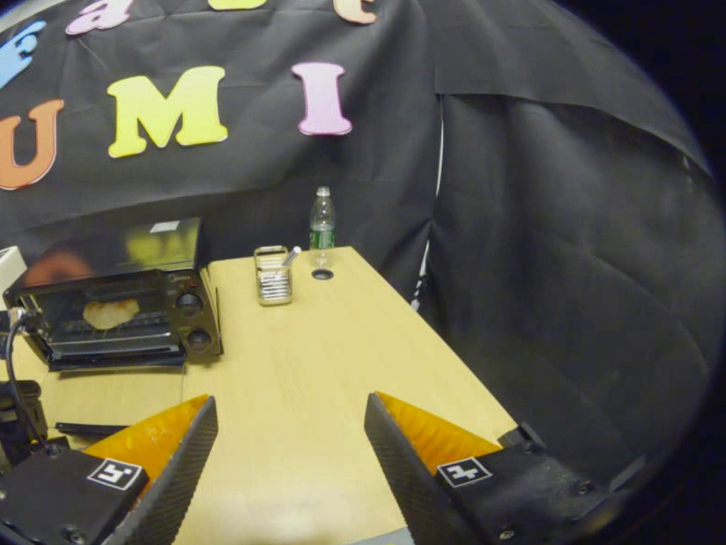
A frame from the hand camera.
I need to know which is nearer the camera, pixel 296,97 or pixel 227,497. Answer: Pixel 227,497.
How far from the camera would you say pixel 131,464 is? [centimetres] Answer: 5.4 centimeters.
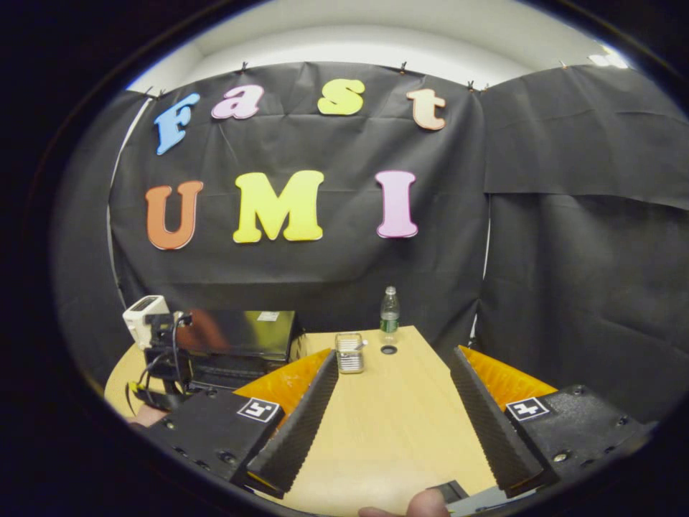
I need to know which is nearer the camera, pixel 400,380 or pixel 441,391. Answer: Pixel 441,391.
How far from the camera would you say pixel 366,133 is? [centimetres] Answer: 85.8 centimeters.
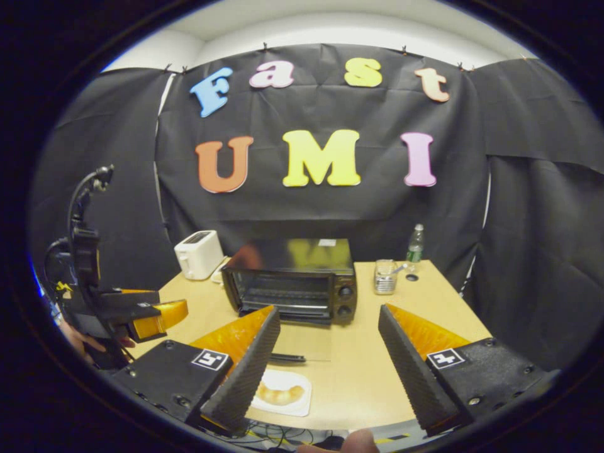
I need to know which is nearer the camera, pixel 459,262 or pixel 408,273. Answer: Pixel 408,273.
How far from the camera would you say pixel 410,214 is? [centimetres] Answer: 89.0 centimeters.
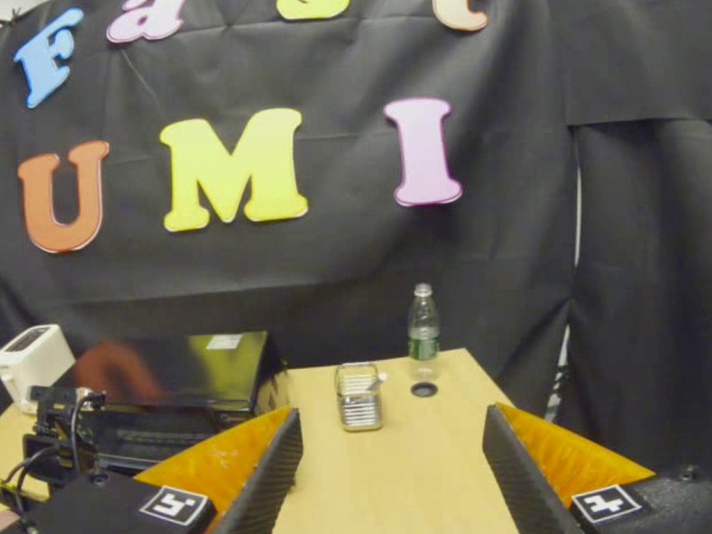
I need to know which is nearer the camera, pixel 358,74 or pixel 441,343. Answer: Pixel 358,74.
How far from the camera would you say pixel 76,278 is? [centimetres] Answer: 78.2 centimeters.
